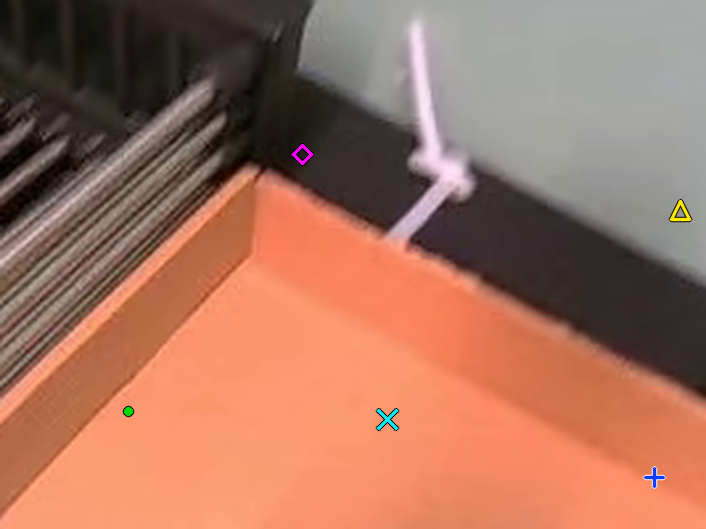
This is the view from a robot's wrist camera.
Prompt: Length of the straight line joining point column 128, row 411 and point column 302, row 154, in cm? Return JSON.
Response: {"value_cm": 13.7}

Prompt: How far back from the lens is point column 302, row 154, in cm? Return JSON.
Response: {"value_cm": 40.9}

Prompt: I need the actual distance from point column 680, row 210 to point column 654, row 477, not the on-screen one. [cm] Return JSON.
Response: {"value_cm": 11.5}

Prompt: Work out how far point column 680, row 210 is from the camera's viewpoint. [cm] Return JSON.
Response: {"value_cm": 39.4}

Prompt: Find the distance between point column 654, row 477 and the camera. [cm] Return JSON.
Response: {"value_cm": 32.4}

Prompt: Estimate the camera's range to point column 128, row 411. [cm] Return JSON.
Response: {"value_cm": 31.5}

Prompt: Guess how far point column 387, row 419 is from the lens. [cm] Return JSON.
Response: {"value_cm": 32.7}

